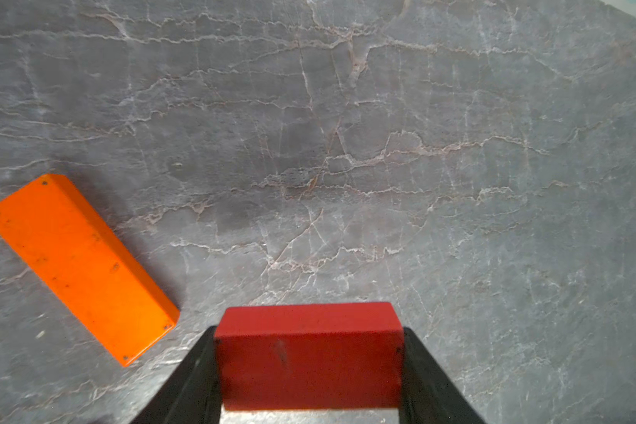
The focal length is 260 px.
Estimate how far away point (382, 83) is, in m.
0.180
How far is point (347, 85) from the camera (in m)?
0.173
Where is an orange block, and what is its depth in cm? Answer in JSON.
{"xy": [44, 219], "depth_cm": 11.7}
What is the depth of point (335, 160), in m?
0.170
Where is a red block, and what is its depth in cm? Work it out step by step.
Location: (301, 357)
Opposite edges: (216, 358), (402, 354)
Size in the image = √((402 − 216)² + (358 − 354)²) = 186 px
True size ≈ 5.6 cm
Depth = focal length × true size / size in the image = 260 × 5.6 / 186 = 7.8 cm
